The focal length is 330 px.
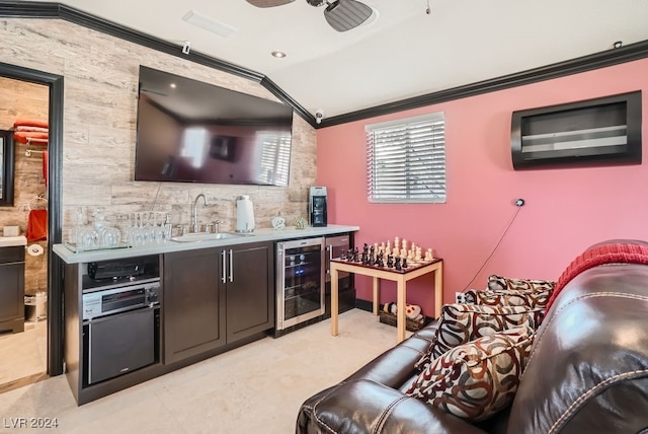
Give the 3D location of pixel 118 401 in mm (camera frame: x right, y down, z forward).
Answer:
(-1347, 1207, 2152)

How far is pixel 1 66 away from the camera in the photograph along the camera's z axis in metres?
2.20

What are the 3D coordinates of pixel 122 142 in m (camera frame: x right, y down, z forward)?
(-1.68, -0.62, 2.73)

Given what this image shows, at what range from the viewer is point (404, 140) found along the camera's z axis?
3.54 metres

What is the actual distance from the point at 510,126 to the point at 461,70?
65 centimetres

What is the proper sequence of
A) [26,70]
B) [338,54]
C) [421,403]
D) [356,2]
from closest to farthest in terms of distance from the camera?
[421,403] → [356,2] → [26,70] → [338,54]

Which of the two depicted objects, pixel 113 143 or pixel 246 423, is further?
pixel 113 143

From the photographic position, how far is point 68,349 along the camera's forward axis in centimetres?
236

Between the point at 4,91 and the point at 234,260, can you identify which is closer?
the point at 234,260

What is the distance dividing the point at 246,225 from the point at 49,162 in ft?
5.29

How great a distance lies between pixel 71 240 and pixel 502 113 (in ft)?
12.0

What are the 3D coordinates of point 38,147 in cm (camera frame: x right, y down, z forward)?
(-326, -79, 375)

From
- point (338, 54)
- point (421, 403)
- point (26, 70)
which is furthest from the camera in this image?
point (338, 54)

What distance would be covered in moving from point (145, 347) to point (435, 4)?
317cm

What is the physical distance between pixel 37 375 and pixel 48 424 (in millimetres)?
759

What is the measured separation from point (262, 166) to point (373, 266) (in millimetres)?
1619

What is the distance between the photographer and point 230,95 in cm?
321

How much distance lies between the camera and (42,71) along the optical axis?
235 cm

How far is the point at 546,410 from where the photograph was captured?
0.61m

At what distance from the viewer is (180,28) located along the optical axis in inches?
106

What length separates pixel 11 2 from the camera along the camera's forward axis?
222 centimetres

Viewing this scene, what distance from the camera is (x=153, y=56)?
2891mm

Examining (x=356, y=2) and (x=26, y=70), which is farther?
(x=26, y=70)
